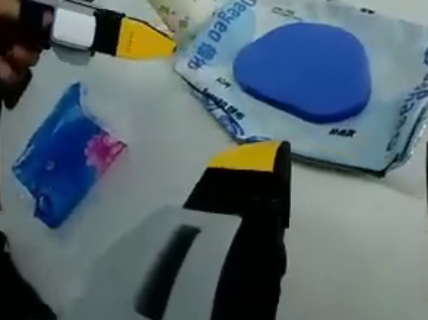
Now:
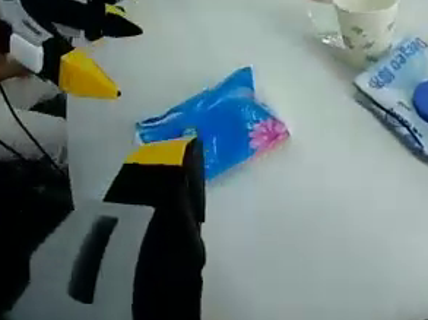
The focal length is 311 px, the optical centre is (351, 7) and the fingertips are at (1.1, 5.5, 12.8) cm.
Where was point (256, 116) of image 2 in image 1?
[91, 133]
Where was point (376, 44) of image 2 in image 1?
[191, 19]
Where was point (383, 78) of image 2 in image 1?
[203, 55]
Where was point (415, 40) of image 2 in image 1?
out of view
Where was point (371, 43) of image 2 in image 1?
[185, 19]
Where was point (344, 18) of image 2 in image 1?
[151, 0]
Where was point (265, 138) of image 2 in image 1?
[96, 154]
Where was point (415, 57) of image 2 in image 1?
[240, 20]
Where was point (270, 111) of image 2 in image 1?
[101, 124]
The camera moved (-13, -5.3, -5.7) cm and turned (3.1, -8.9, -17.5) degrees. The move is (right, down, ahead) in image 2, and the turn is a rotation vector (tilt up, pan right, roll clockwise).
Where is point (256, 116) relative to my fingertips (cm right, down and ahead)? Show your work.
Match in image 1: (91, 133)
Lens distortion: too large to triangulate
Depth ≈ 26.1 cm
Right of the camera ≈ -8.7 cm
Down from the camera ≈ 10.0 cm
From the fingertips = (right, down, depth) - fingertips = (-8.7, 10.0, 26.1) - (1.1, 5.5, 12.8) = (-9.8, 4.5, 13.3) cm
Between the fingers? no
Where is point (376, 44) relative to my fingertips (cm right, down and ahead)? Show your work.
Match in image 1: (191, 19)
Lens distortion: too large to triangulate
Depth ≈ 33.0 cm
Right of the camera = (x - centre x) · depth / focal length = (376 - 351) · 33.0 / 311 = 2.7 cm
Down from the camera = (y - centre y) · depth / focal length = (44 - 7) · 33.0 / 311 = 3.9 cm
From the fingertips = (right, down, depth) - fingertips = (2.7, 3.9, 33.0) - (1.1, 5.5, 12.8) = (1.6, -1.6, 20.2) cm
Between the fingers? no
